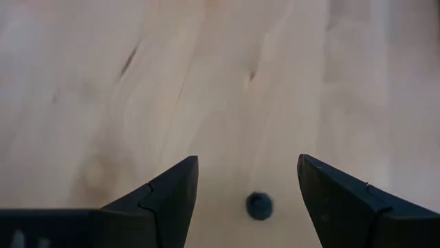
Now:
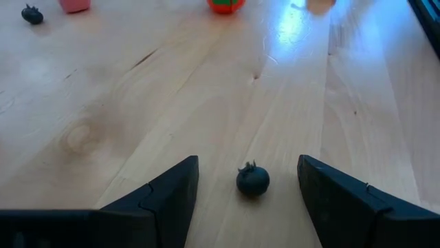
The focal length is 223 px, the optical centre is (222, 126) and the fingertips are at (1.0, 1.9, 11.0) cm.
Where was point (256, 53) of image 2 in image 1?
[250, 40]
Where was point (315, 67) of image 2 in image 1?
[313, 50]
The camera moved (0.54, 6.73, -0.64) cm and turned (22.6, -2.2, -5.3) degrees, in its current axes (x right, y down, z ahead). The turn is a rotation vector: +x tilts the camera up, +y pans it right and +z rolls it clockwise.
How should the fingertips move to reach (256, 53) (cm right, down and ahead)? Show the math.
Match in image 1: (250, 40)
Lens distortion: small
With the camera's turn undone = (250, 40) rotated by (-22.6, 2.2, 5.3) degrees = (260, 135)
Disparity in y = 135 - 53 = 82 px
Pixels from centre = 135 - 126 = 9 px
Depth = (focal length × move down - pixels from centre × move ahead) / disparity = (223 × 6.73 - 9 × (-0.64)) / 82 = (1500.79 - (-5.76)) / 82 = 1506.55 / 82 = 18.4 cm
Right of the camera = (x - centre x) × depth / focal length = (256 - 222) × 18.4 / 223 = 2.8 cm
Down from the camera = (y - centre y) × depth / focal length = (53 - 126) × 18.4 / 223 = -6.0 cm
Offset = (right, down, depth) - fingertips = (2.8, -6.0, 18.4) - (1.0, 1.9, 11.0) = (1.8, -7.9, 7.4) cm
Between the fingers? no
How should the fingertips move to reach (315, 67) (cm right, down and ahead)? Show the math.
Match in image 1: (313, 50)
Lens distortion: small
With the camera's turn undone = (313, 50) rotated by (-22.6, 2.2, 5.3) degrees = (321, 149)
Disparity in y = 149 - 67 = 82 px
Pixels from centre = 149 - 126 = 23 px
Depth = (focal length × move down - pixels from centre × move ahead) / disparity = (223 × 6.73 - 23 × (-0.64)) / 82 = (1500.79 - (-14.72)) / 82 = 1515.51 / 82 = 18.5 cm
Right of the camera = (x - centre x) × depth / focal length = (315 - 222) × 18.5 / 223 = 7.7 cm
Down from the camera = (y - centre y) × depth / focal length = (67 - 126) × 18.5 / 223 = -4.9 cm
Offset = (right, down, depth) - fingertips = (7.7, -4.9, 18.5) - (1.0, 1.9, 11.0) = (6.7, -6.8, 7.5) cm
Between the fingers? no
